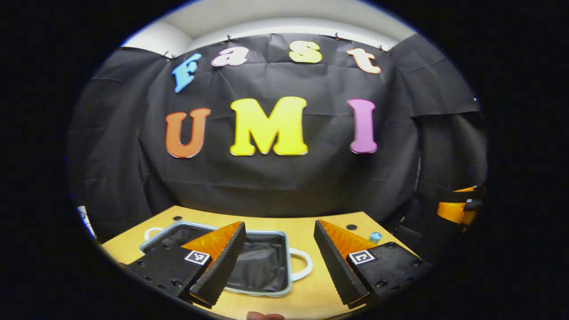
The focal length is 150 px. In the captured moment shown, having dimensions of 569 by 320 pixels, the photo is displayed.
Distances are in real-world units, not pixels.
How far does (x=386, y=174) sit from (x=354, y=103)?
16.85 inches

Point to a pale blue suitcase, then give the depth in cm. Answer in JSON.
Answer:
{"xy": [262, 262], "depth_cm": 28.8}

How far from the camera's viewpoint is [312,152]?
0.560m

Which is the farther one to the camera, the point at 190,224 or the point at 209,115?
the point at 209,115

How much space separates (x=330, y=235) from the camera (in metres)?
0.100

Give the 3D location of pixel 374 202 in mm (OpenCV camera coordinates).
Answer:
(461, 238, 588)

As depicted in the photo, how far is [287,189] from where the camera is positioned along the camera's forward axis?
56.9 cm

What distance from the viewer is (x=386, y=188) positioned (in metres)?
0.575

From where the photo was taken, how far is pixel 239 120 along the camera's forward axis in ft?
1.779

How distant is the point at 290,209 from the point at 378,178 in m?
0.463

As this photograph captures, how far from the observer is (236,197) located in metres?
0.572

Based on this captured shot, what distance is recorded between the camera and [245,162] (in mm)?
556

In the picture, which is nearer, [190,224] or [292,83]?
[190,224]

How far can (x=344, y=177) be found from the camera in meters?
0.574

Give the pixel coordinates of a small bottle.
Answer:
(376,237)

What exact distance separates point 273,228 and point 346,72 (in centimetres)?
91.1

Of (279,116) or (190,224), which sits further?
(279,116)

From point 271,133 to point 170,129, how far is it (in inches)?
21.67

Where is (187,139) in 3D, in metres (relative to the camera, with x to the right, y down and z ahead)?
(-0.455, -0.117, 0.547)

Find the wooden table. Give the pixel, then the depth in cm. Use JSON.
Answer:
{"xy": [306, 226], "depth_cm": 50.2}
